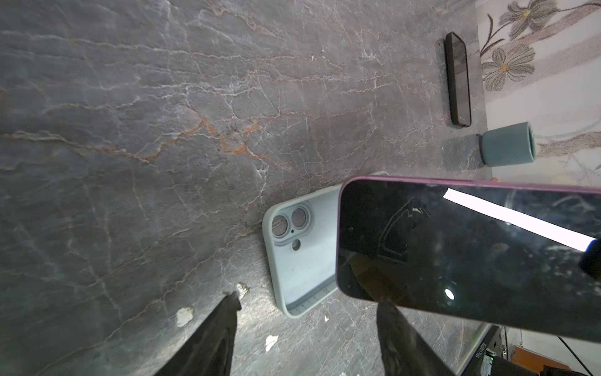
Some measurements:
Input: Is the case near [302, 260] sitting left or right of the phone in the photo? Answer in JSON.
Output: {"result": "left"}
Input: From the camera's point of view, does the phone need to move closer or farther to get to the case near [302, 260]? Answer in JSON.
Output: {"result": "farther"}
